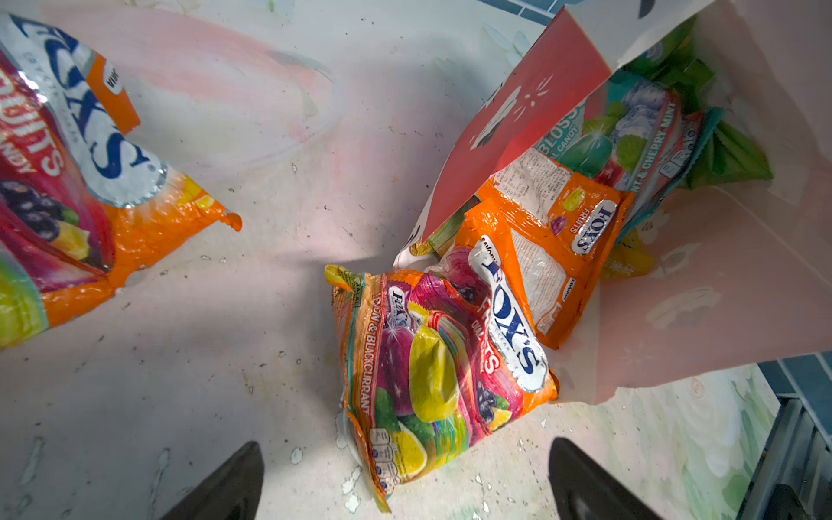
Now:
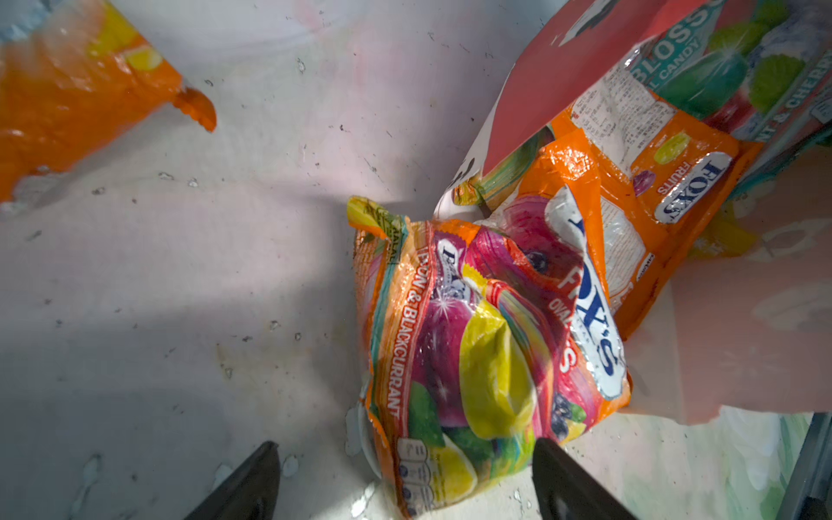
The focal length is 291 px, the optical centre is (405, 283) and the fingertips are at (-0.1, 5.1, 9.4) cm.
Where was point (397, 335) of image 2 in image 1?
[364, 355]
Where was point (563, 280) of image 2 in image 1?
[480, 306]
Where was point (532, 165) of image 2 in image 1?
[461, 225]
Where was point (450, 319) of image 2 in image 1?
[399, 341]
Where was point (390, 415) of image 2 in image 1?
[363, 412]
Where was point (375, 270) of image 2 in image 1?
[345, 312]
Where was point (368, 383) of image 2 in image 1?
[345, 390]
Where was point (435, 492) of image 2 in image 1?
[398, 466]
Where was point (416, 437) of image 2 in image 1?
[381, 426]
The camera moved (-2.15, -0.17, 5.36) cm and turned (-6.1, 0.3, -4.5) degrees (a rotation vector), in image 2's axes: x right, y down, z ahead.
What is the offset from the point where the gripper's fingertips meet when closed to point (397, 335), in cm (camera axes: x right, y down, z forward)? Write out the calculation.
Match in image 1: (364, 355)
Lens distortion: small
With the camera's turn undone = (364, 355) rotated by (6.1, -0.3, 4.5) degrees = (359, 320)
Parallax in x = 359 - 397 = -38 px
Pixels from centre = 359 - 405 = -46 px
Depth = (focal length * move right - pixels from centre * move ahead) / parallax = (291 * (-2.15) - (-46) * 5.36) / (-38) = (-625.65 - (-246.56)) / (-38) = -379.09 / (-38) = 10.0 cm
Right of the camera: about -0.2 cm
Down from the camera: about 1.6 cm
Offset = (right, down, depth) - fingertips = (-0.2, 1.6, 10.0) - (-0.1, 5.1, 9.4) = (-0.1, -3.5, 0.6) cm
Is that point where the fingertips would close? no
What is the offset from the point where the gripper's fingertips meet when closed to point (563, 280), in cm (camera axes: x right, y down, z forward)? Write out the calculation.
Match in image 1: (480, 306)
Lens distortion: small
With the camera's turn undone = (480, 306) rotated by (6.1, -0.3, 4.5) degrees = (477, 281)
Parallax in x = 477 - 563 = -86 px
Pixels from centre = 477 - 405 = 72 px
Depth = (focal length * move right - pixels from centre * move ahead) / parallax = (291 * (-2.15) - 72 * 5.36) / (-86) = (-625.65 - 385.92) / (-86) = -1011.57 / (-86) = 11.8 cm
Right of the camera = (x - centre x) * depth / focal length = (563 - 405) * 11.8 / 291 = 6.4 cm
Down from the camera = (y - centre y) * depth / focal length = (280 - 283) * 11.8 / 291 = -0.1 cm
Offset = (right, down, depth) - fingertips = (6.4, -0.1, 11.8) - (-0.1, 5.1, 9.4) = (6.5, -5.2, 2.4) cm
Is that point where the fingertips would close? no
